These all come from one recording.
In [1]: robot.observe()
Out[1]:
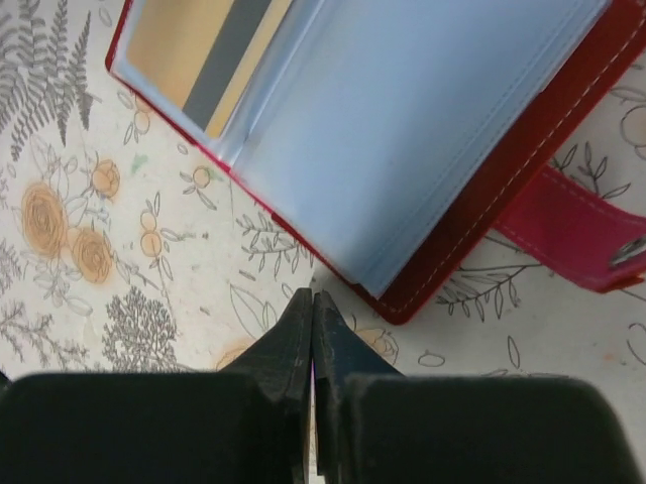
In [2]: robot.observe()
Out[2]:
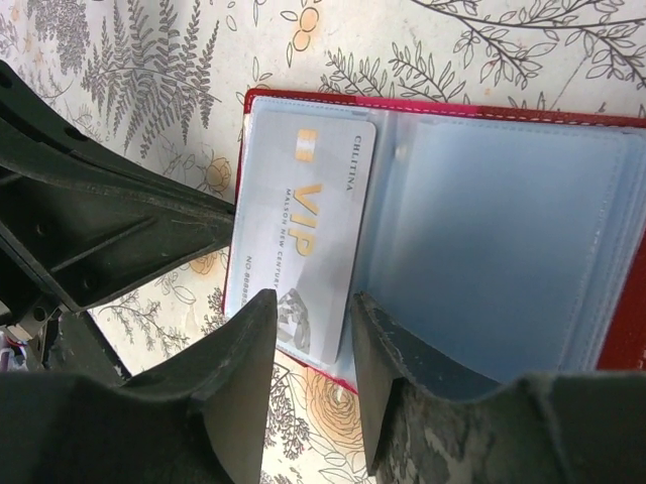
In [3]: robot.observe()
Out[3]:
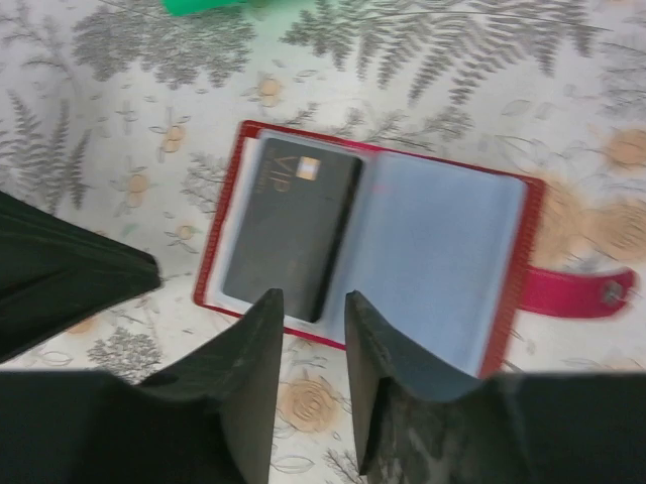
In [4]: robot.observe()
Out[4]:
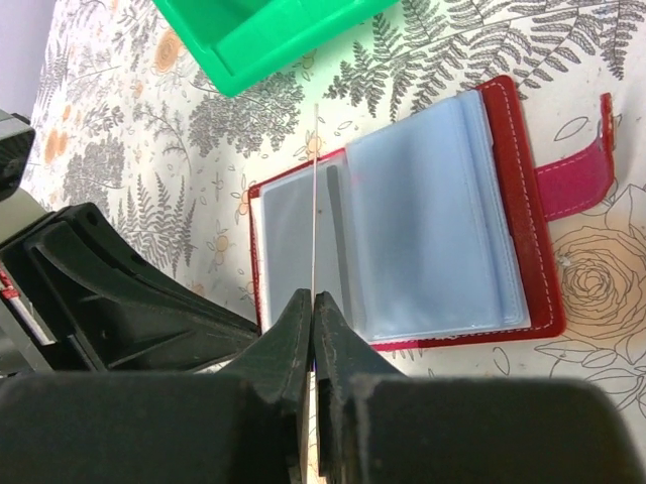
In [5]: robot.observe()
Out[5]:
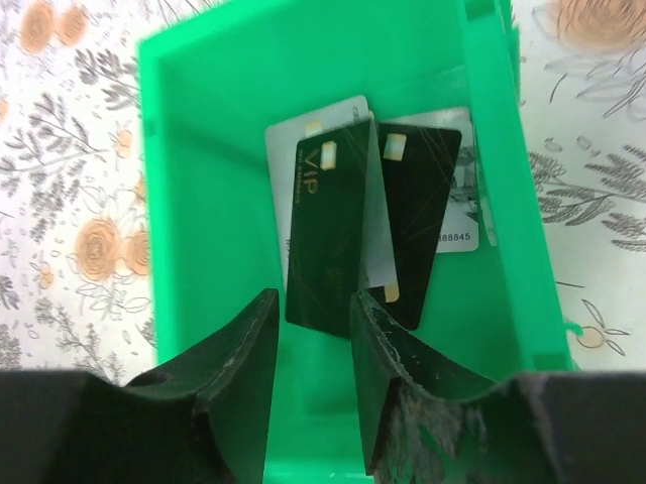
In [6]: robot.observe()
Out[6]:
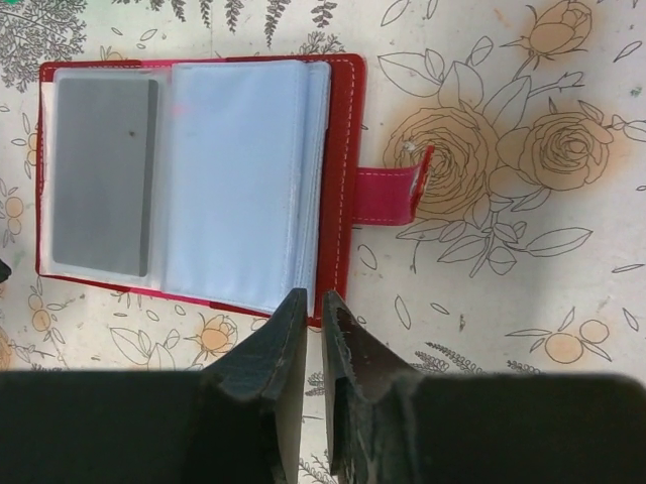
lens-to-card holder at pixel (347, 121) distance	16.4 cm.
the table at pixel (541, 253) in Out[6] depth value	15.0 cm.
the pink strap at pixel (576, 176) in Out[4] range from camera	15.9 cm.
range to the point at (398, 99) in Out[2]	14.5 cm.
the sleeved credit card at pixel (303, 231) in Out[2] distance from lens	15.9 cm.
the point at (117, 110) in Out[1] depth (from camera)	18.8 cm.
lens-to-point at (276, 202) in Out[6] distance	16.5 cm.
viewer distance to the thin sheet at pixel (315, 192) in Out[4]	22.8 cm.
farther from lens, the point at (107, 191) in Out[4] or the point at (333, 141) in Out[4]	The point at (107, 191) in Out[4].
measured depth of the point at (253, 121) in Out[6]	16.5 cm.
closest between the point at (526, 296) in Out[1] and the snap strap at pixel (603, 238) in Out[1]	The snap strap at pixel (603, 238) in Out[1].
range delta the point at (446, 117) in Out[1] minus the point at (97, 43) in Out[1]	-7.3 cm.
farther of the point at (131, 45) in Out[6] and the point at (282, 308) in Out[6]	The point at (131, 45) in Out[6].
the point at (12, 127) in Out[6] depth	22.1 cm.
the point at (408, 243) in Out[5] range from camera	18.2 cm.
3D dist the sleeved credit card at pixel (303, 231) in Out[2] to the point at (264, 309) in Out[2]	4.3 cm.
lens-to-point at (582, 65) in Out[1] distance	10.4 cm.
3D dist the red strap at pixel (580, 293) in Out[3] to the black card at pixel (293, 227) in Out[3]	14.0 cm.
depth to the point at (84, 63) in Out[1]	19.4 cm.
